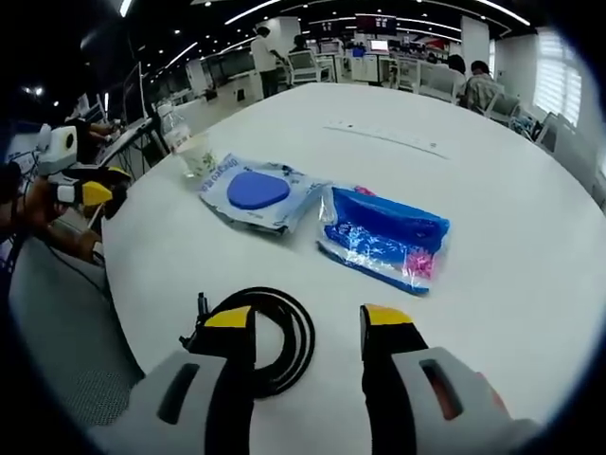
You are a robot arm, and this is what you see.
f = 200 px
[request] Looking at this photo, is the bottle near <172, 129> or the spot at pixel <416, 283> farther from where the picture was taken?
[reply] The bottle near <172, 129> is further.
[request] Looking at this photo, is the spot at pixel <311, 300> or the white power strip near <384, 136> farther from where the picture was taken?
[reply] The white power strip near <384, 136> is further.
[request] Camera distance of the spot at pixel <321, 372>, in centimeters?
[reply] It's roughly 13.3 cm from the lens.
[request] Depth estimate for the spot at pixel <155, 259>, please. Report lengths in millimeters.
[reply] Roughly 238 mm.
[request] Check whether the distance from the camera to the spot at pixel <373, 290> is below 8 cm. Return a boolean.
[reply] False
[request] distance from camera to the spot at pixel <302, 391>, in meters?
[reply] Approximately 0.122 m.
